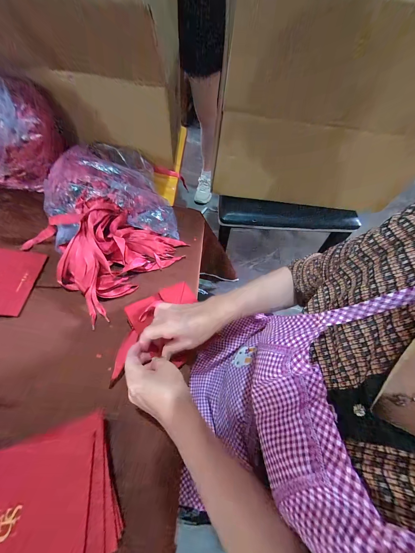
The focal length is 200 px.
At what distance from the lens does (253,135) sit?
0.530 meters

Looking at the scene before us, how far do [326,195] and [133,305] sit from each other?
809 millimetres

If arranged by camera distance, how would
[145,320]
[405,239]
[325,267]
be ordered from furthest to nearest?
[145,320]
[325,267]
[405,239]

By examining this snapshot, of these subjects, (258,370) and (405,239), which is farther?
(258,370)

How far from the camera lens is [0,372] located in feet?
1.125

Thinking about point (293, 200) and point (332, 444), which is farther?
point (293, 200)

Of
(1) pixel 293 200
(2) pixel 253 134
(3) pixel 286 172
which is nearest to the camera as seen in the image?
(2) pixel 253 134

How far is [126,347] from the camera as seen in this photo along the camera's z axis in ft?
1.186

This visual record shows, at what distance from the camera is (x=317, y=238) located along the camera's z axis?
3.198ft

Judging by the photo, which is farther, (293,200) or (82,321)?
(293,200)

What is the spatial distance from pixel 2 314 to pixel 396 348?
591 millimetres

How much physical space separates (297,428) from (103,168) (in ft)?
2.145

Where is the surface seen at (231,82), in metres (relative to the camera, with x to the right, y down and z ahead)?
(0.046, -0.369, 0.384)

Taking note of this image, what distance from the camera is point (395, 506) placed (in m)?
0.136

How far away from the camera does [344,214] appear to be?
67.8 cm

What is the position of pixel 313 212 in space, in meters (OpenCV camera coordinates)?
(0.360, -0.219, 0.684)

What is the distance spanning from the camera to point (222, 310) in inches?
13.43

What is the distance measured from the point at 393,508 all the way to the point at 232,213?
0.646 metres

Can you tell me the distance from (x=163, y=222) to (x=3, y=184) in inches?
18.34

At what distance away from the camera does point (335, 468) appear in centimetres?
16.4

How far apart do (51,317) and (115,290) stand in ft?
0.415

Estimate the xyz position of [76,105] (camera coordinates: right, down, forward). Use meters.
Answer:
(-0.390, -0.509, 0.602)

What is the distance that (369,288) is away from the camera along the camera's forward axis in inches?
8.17
